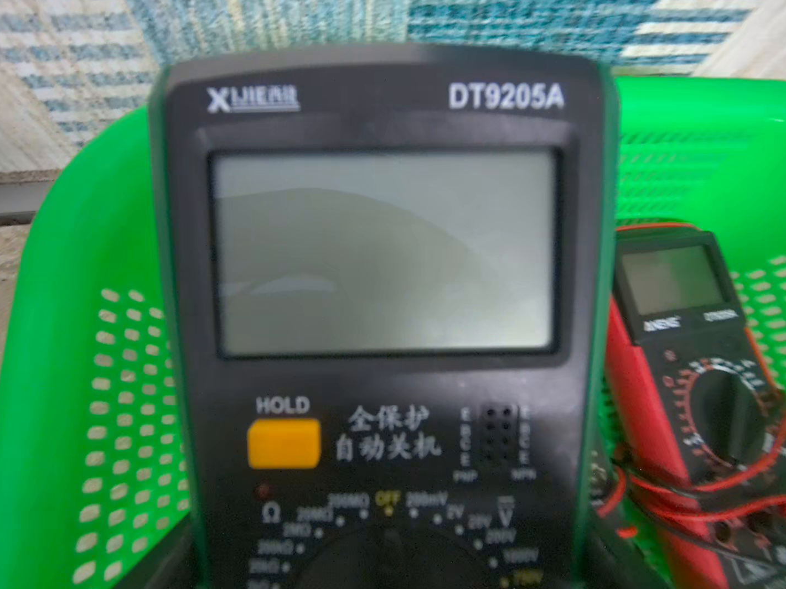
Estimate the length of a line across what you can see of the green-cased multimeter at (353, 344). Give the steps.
Real span ≈ 7.6 cm
Opposite edges: (176, 344), (602, 344)
Span in pixels = 602 − 176 = 426 px
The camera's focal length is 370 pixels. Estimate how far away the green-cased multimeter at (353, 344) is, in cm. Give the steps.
Distance = focal length × real span / span in pixels = 370 × 7.6 / 426 = 6.6 cm
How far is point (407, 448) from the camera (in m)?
0.065
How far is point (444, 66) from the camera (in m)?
0.061
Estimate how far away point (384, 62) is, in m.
0.061
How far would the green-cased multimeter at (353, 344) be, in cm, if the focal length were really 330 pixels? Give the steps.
Distance = focal length × real span / span in pixels = 330 × 7.6 / 426 = 5.9 cm
